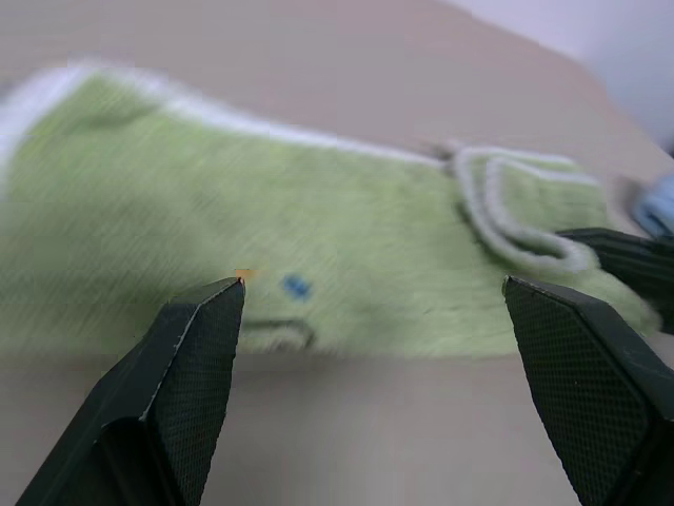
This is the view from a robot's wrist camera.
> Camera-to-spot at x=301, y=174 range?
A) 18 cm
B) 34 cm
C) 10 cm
A
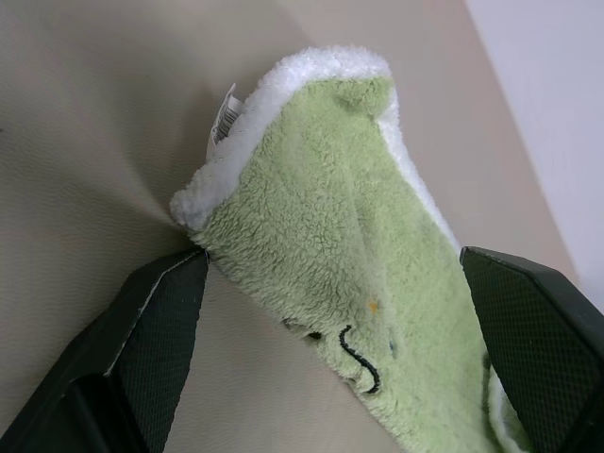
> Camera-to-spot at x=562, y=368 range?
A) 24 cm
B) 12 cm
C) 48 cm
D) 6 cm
D
